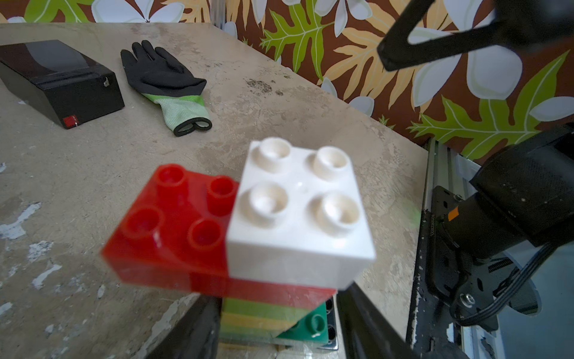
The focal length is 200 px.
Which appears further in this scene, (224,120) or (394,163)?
(394,163)

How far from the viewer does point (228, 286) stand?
6.2 centimetres

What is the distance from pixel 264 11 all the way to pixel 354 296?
725 millimetres

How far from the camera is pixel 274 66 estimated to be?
1.751 feet

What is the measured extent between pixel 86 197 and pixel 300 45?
23.21 inches

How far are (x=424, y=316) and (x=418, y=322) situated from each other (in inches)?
0.49

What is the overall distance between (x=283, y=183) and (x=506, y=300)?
291 mm

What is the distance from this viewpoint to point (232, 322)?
9.3 centimetres

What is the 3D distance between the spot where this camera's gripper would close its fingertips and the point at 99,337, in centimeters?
13.8

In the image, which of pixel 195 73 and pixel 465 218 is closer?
pixel 465 218

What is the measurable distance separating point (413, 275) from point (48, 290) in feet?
1.081

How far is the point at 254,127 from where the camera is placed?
332 millimetres

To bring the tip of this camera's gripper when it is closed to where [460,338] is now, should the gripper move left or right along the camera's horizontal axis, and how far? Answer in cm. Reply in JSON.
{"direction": "right", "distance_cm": 17.3}

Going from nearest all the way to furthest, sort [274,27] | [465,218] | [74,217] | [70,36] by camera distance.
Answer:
[74,217] → [465,218] → [70,36] → [274,27]

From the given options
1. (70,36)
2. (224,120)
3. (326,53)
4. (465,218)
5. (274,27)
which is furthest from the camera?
(274,27)

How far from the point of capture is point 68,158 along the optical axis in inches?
8.16

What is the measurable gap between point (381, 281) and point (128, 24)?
0.674m

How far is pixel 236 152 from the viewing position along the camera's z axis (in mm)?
281

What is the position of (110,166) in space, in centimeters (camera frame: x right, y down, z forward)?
(-18.7, -1.0, 21.5)

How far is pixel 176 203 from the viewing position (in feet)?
0.209

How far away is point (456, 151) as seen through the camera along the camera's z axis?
1.626ft

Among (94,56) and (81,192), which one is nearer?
(81,192)

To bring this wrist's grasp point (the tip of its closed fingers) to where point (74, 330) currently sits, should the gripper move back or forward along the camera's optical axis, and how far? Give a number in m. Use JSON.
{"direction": "forward", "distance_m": 0.037}

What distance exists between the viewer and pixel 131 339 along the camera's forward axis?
0.448 feet

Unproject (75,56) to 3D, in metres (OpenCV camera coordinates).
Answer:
(-0.253, -0.135, 0.242)

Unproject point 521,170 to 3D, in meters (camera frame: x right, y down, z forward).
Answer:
(0.232, -0.006, 0.196)

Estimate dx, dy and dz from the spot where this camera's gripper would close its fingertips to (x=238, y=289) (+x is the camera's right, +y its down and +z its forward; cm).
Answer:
(-1.5, -1.7, -3.1)
